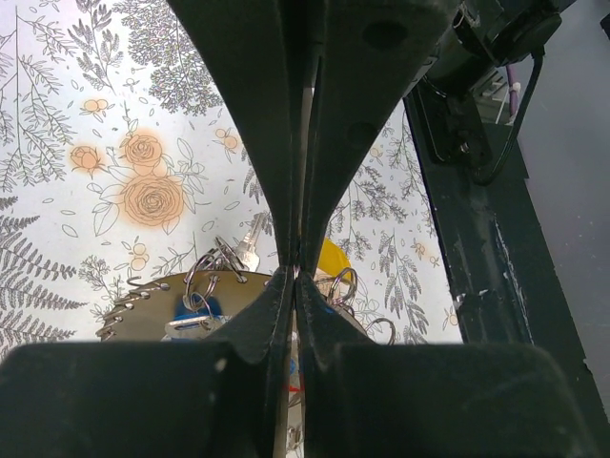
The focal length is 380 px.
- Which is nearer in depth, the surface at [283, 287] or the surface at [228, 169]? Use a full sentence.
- Of the surface at [228, 169] and the surface at [283, 287], the one nearer the lens is the surface at [283, 287].
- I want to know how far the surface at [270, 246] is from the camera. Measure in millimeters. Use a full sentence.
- The distance from the camera to the surface at [270, 246] comes out to 285 millimetres.
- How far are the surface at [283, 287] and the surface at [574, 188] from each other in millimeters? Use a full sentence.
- The Euclidean distance from the surface at [283, 287] to the surface at [574, 188] measures 422 millimetres.
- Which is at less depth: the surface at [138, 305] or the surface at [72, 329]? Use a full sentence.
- Of the surface at [138, 305] and the surface at [72, 329], the shallower in depth is the surface at [138, 305].
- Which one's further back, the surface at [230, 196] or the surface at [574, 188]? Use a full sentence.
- Depth comparison of the surface at [230, 196] and the surface at [574, 188]: the farther is the surface at [574, 188].
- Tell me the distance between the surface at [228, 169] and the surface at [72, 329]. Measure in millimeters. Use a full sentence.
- The surface at [228, 169] and the surface at [72, 329] sit about 154 millimetres from each other.
